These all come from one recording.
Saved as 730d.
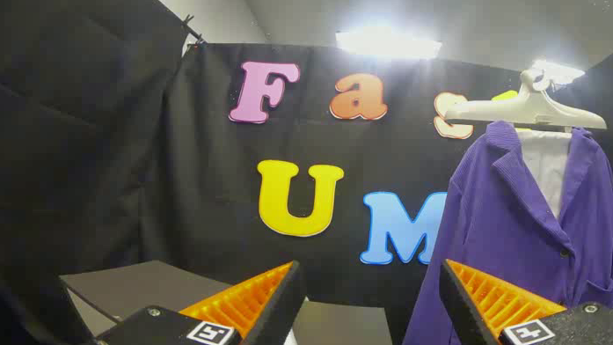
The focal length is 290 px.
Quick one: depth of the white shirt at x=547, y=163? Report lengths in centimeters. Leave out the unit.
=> 38.9
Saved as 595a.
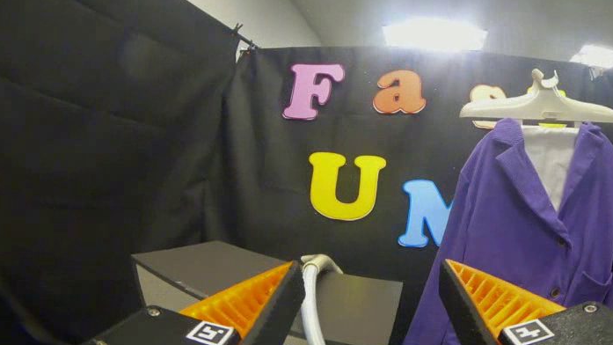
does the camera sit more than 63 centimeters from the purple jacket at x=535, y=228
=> no
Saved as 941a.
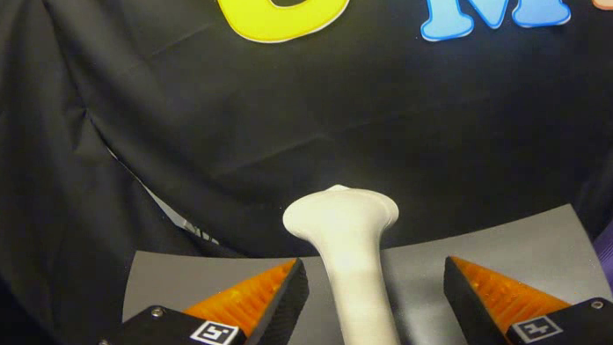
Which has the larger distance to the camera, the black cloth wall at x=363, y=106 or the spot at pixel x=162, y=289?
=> black cloth wall at x=363, y=106
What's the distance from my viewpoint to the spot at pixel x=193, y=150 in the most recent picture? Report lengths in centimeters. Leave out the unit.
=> 66.2
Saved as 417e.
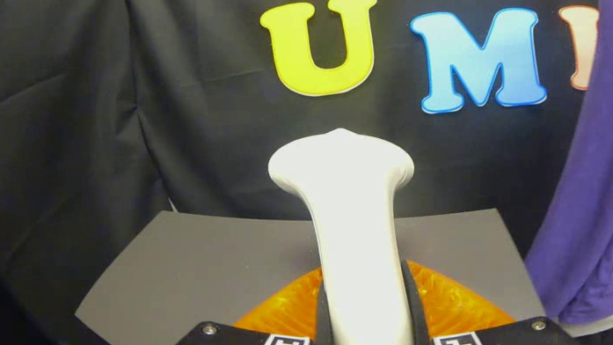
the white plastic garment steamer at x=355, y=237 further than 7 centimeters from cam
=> yes
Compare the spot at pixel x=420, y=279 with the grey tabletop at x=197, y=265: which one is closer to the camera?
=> spot at pixel x=420, y=279
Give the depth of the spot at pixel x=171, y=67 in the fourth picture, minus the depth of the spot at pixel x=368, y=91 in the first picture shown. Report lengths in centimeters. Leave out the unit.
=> -42.0
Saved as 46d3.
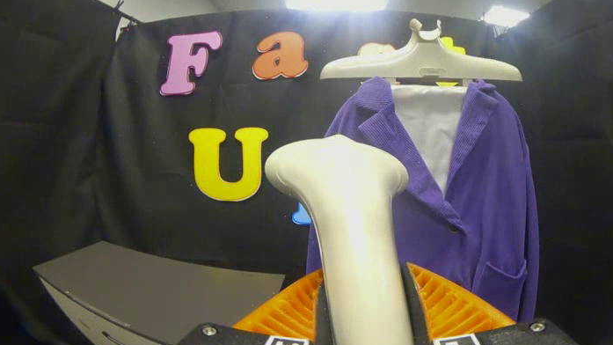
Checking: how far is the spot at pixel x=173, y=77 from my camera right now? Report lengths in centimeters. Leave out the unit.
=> 102.0
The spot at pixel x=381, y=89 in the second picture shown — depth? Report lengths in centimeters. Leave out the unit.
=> 117.4
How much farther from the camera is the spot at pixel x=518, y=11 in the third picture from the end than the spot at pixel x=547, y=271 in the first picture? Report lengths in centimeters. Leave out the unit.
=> 5.3
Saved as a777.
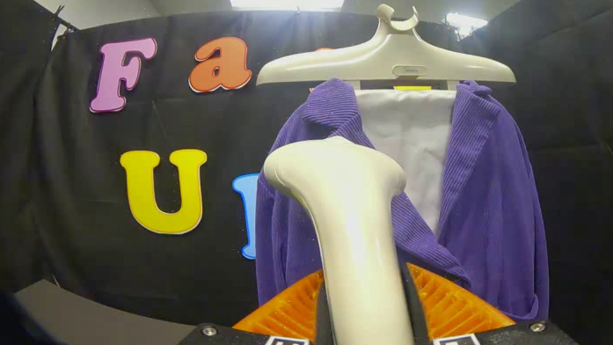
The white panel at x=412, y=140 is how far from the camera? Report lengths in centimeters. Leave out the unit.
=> 32.4
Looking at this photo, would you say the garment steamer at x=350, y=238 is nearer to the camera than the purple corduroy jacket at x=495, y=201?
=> yes
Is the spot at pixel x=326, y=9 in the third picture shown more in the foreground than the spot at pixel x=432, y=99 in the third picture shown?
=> yes
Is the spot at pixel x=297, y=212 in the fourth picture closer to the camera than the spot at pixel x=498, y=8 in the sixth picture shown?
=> yes
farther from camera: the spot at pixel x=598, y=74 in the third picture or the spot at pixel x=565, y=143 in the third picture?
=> spot at pixel x=565, y=143 in the third picture
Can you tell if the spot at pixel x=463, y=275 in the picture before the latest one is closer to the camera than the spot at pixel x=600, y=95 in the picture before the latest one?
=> yes
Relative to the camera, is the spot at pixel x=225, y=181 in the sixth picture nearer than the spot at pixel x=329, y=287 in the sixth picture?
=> no
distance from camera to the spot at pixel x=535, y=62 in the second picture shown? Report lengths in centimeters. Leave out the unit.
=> 95.6
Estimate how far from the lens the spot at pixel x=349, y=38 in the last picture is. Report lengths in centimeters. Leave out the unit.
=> 98.2
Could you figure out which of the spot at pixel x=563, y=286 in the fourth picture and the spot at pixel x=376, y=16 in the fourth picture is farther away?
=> spot at pixel x=376, y=16 in the fourth picture
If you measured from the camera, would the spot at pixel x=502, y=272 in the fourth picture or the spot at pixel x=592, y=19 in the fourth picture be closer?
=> spot at pixel x=502, y=272 in the fourth picture
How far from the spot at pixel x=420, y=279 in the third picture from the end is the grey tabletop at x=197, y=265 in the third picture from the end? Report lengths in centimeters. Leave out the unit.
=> 27.9
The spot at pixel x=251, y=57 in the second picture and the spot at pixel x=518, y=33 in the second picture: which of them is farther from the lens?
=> spot at pixel x=518, y=33 in the second picture
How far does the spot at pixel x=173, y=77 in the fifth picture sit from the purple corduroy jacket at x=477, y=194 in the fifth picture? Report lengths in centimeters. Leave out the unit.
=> 112.9
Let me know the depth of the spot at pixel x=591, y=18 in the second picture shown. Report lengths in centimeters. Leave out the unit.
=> 129.6
